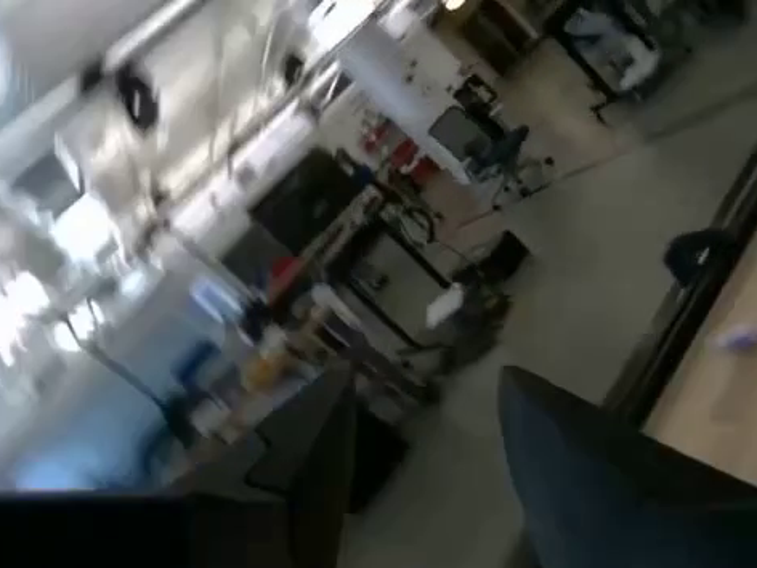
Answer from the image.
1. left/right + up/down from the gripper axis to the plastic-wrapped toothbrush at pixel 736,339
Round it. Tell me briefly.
Shift 29 centimetres right and 13 centimetres down.
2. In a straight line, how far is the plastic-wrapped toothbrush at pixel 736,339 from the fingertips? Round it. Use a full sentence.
The fingertips are 45 centimetres from the plastic-wrapped toothbrush at pixel 736,339.
